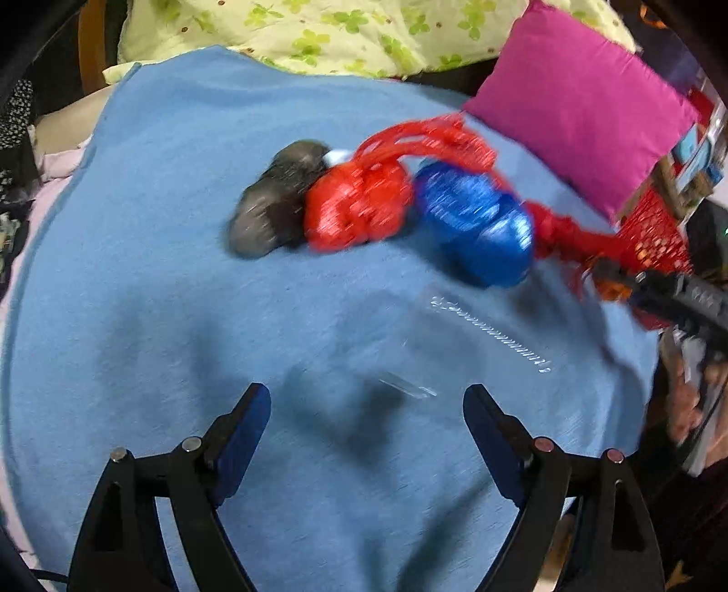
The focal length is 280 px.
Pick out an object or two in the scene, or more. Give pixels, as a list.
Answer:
- clear tray [460, 337]

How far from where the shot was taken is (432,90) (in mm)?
513

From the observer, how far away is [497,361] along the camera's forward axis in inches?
6.65

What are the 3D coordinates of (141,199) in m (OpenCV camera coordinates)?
(-0.206, -0.105, 0.182)

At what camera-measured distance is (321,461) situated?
0.12 meters

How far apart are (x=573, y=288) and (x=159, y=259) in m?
0.36

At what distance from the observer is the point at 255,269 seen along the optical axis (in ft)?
0.55

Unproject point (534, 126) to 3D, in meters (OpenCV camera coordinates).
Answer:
(0.301, -0.329, 0.340)

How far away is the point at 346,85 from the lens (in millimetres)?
384

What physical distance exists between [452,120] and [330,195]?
95 mm

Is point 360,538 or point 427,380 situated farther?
point 427,380

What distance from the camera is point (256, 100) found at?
0.991 ft

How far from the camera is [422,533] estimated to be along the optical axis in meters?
0.11

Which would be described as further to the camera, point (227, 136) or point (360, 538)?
point (227, 136)

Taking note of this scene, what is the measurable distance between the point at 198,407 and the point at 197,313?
5.6 centimetres

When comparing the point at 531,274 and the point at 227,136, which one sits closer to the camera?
the point at 531,274

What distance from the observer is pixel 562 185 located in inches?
14.54

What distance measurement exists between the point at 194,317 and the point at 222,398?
2.07 inches
